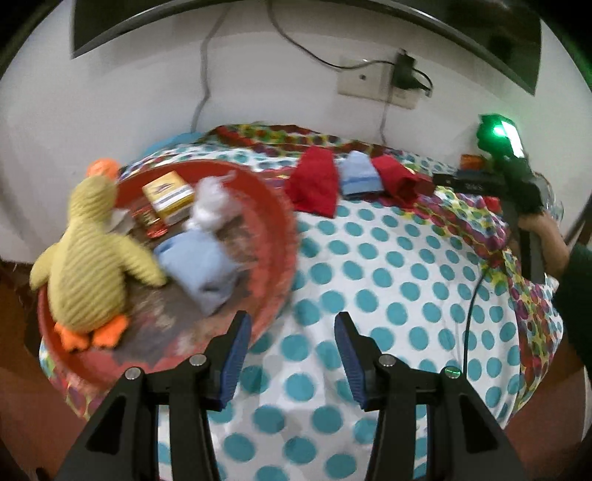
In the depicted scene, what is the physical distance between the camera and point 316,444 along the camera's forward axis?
0.403 feet

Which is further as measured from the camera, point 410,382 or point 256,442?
point 256,442

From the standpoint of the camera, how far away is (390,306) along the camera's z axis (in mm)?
202

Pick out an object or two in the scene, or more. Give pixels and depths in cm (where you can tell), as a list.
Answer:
- yellow plush duck [88, 269]
- round red tray [275, 207]: 24.8 cm
- polka-dot tablecloth [388, 281]: 22.2 cm

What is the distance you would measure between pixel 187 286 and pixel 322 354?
12.1 cm

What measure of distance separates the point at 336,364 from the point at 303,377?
0.03m

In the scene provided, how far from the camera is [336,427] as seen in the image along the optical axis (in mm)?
132

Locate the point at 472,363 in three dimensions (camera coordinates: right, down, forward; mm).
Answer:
(183, 111, 156)

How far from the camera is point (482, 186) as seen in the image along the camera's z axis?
7.33 inches

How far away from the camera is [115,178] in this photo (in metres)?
0.21

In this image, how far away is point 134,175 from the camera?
276 millimetres

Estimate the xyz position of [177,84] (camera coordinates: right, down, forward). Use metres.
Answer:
(-0.225, -0.335, 0.308)

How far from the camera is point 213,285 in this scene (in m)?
0.18

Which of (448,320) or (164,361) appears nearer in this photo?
(164,361)

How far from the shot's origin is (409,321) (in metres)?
0.19

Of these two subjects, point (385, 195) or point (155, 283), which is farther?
point (385, 195)

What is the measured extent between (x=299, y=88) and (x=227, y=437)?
19.85 inches

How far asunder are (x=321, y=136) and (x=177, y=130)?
12.14 inches
